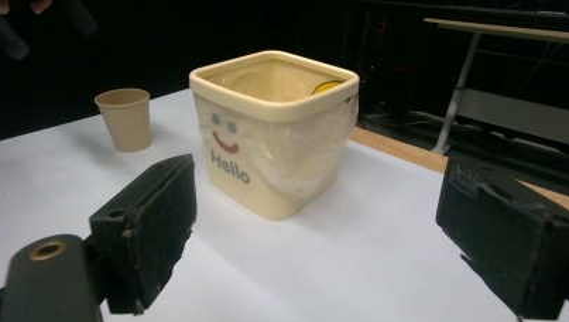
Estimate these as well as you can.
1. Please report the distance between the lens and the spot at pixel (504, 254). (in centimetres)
7 cm
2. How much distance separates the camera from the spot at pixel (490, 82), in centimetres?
171 cm
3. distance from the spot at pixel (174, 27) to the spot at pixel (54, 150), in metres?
0.56 m
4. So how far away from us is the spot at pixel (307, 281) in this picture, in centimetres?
30 cm
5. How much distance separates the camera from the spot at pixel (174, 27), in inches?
35 in
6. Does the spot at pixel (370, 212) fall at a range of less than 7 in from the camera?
no
